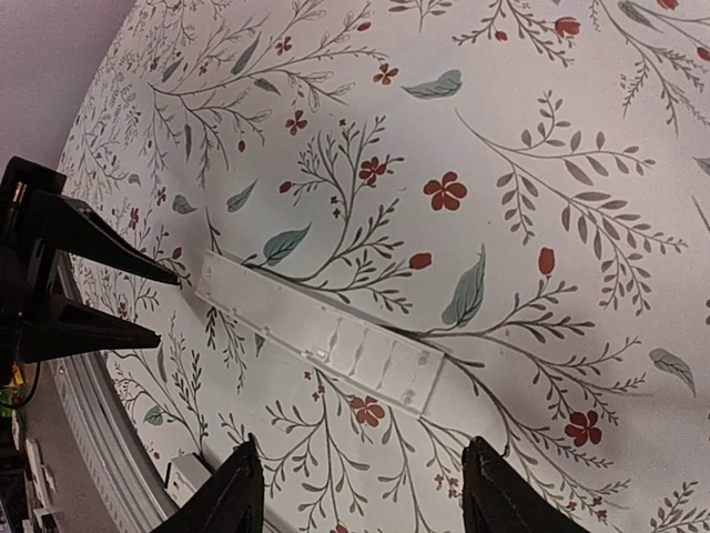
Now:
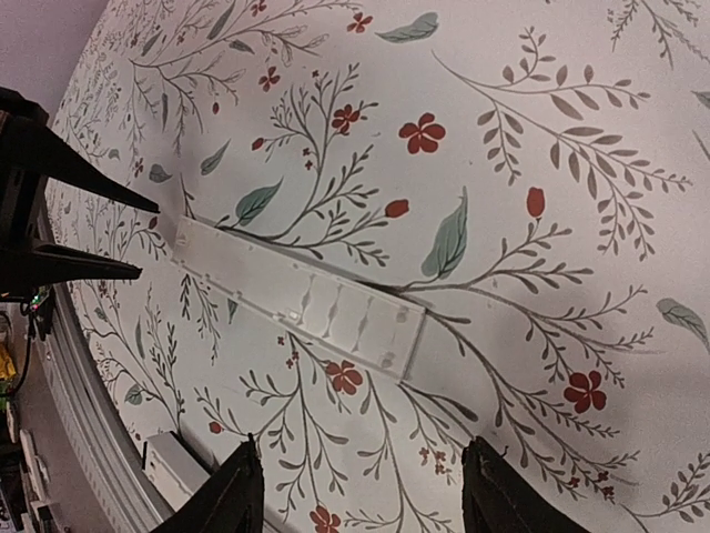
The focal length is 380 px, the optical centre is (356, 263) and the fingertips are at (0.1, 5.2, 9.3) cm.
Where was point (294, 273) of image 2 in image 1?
[322, 315]
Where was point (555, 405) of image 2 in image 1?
[556, 440]
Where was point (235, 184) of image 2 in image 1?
[263, 225]
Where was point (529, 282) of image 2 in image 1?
[538, 333]
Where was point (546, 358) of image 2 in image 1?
[550, 399]
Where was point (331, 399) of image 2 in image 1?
[354, 429]
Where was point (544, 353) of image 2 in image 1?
[548, 395]
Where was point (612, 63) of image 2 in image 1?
[623, 130]
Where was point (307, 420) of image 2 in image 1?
[331, 448]
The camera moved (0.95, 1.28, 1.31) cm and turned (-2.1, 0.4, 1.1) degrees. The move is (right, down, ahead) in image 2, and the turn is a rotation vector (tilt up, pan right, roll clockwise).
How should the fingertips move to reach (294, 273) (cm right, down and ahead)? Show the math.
Match in image 1: (322, 315)
Lens distortion: small
With the camera's turn undone = (322, 315) rotated by (2.1, -0.4, -1.1) degrees = (320, 302)
Disparity in y = 302 - 273 = 29 px
Pixels from centre = 302 - 263 = 39 px
Depth = (focal length · move down - pixels from centre · move ahead) / disparity = (380 · 1.28 - 39 · 1.31) / 29 = (486.4 - 51.09) / 29 = 435.31 / 29 = 15.0 cm
Right of the camera = (x - centre x) · depth / focal length = (294 - 356) · 15.0 / 380 = -2.4 cm
Down from the camera = (y - centre y) · depth / focal length = (273 - 263) · 15.0 / 380 = 0.4 cm
From the fingertips = (right, down, depth) - fingertips = (-2.4, 0.4, 15.0) - (0.1, 5.2, 9.3) = (-2.5, -4.8, 5.7) cm
Would the fingertips close on that exact spot? no
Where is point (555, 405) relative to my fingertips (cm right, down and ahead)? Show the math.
Match in image 1: (556, 440)
Lens distortion: too large to triangulate
Depth ≈ 10.3 cm
Right of the camera ≈ 6.3 cm
Down from the camera ≈ 4.5 cm
From the fingertips = (right, down, depth) - fingertips = (6.3, 4.5, 10.3) - (0.1, 5.2, 9.3) = (6.2, -0.7, 1.0) cm
Would the fingertips close on that exact spot? no
